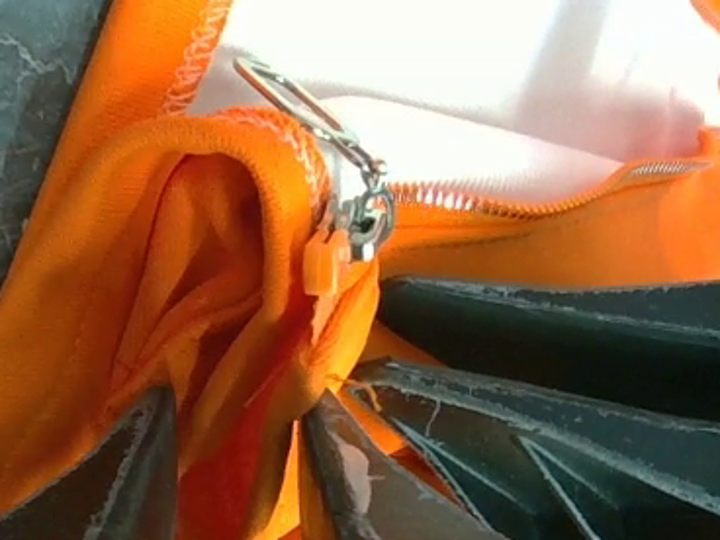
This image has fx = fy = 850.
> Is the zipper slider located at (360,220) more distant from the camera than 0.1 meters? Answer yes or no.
Yes
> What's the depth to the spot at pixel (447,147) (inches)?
About 8.3 inches
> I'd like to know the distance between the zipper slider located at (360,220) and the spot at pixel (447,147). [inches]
About 3.4 inches
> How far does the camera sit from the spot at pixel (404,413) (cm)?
About 17.5 centimeters
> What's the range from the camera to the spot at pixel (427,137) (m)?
About 0.206 meters
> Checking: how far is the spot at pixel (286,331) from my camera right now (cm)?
About 12.9 centimeters
